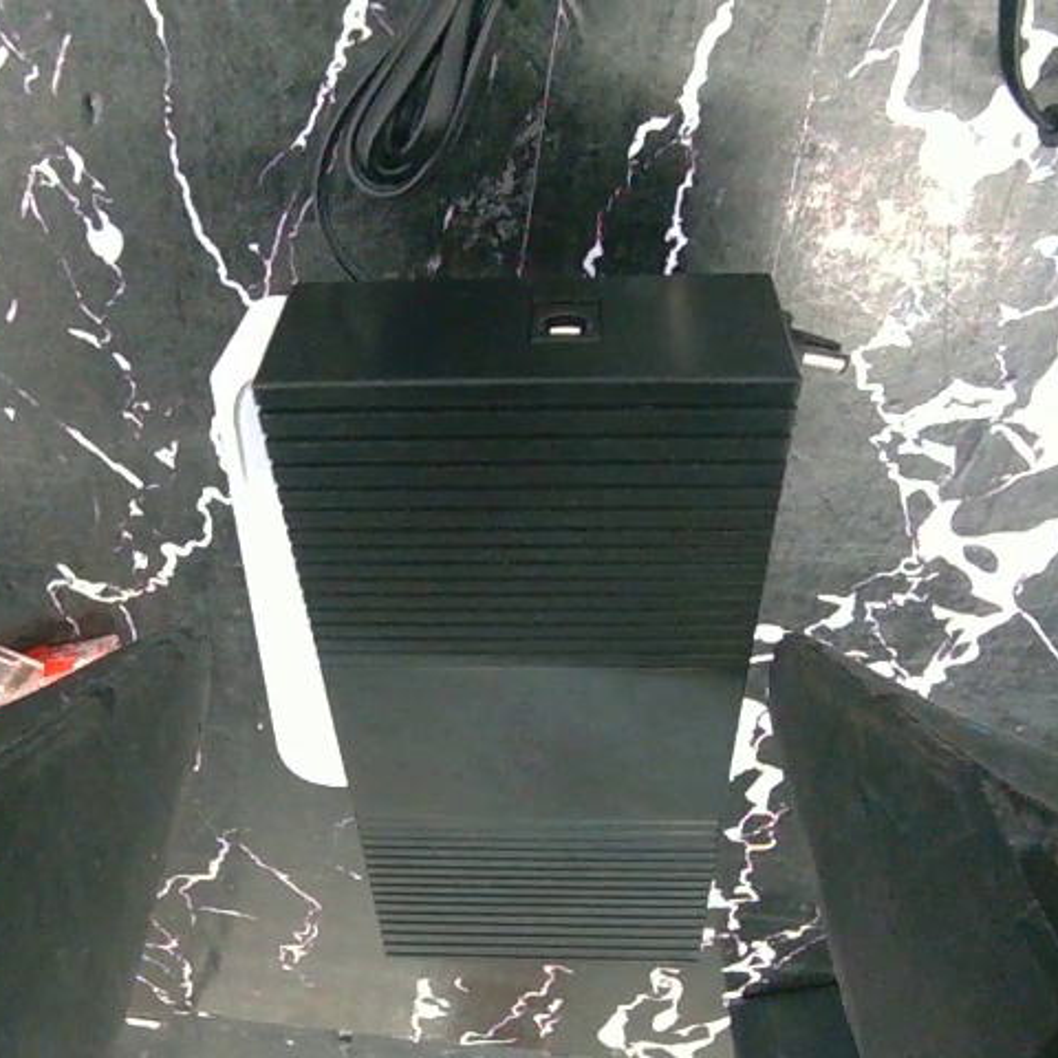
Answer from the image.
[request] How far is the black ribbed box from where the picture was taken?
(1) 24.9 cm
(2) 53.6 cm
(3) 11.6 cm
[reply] 3
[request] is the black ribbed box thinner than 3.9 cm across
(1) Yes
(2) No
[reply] 2
